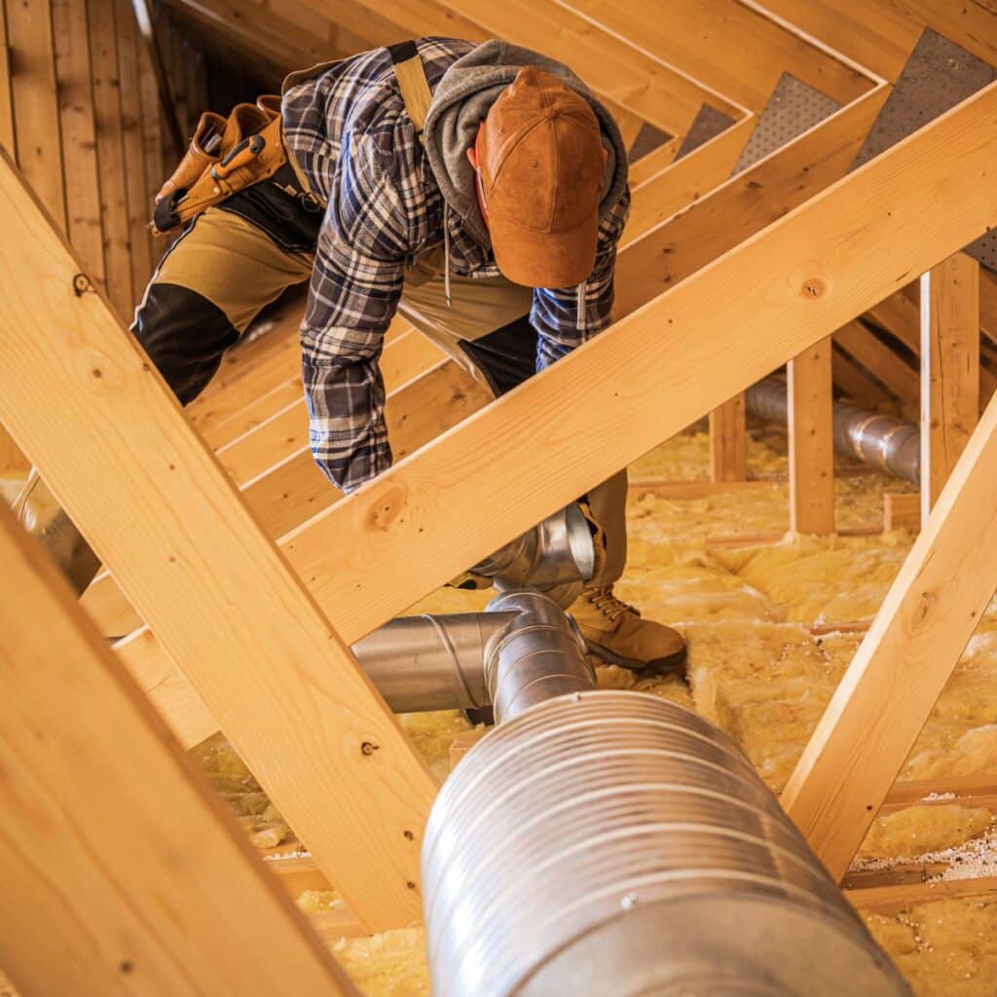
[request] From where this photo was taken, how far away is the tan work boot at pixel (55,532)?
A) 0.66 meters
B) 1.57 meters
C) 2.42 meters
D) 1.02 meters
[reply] C) 2.42 meters
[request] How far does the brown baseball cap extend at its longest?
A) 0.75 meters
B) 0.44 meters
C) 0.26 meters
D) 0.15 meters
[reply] C) 0.26 meters
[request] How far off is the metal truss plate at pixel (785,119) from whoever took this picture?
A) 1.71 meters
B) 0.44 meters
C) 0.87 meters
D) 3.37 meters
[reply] D) 3.37 meters
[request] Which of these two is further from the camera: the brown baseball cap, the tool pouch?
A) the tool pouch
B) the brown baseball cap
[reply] A) the tool pouch
